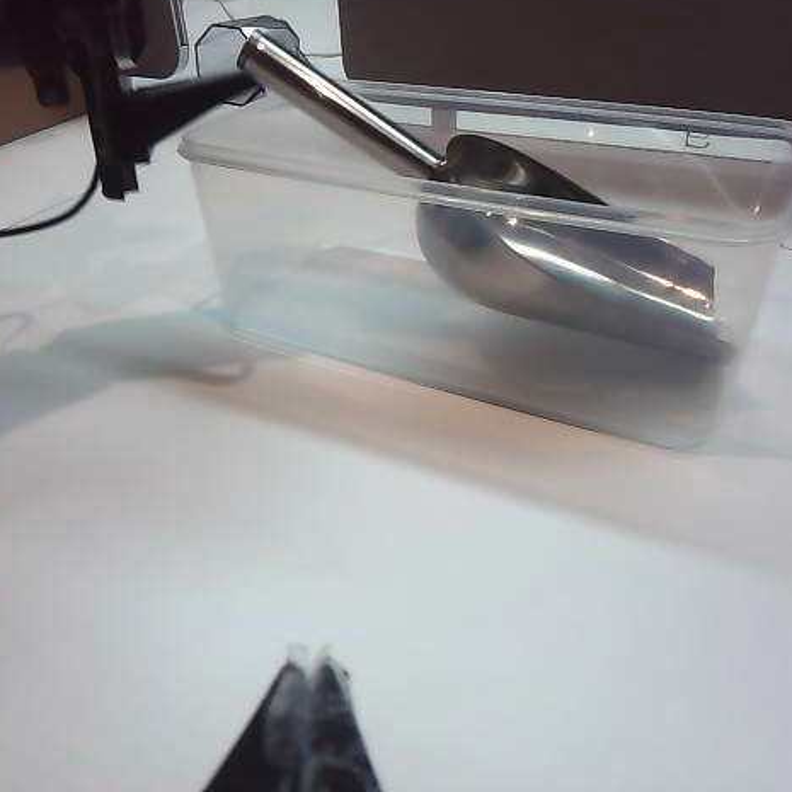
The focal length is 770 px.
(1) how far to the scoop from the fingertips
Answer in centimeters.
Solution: Approx. 25.1cm.
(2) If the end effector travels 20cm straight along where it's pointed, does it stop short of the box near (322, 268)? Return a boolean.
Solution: True
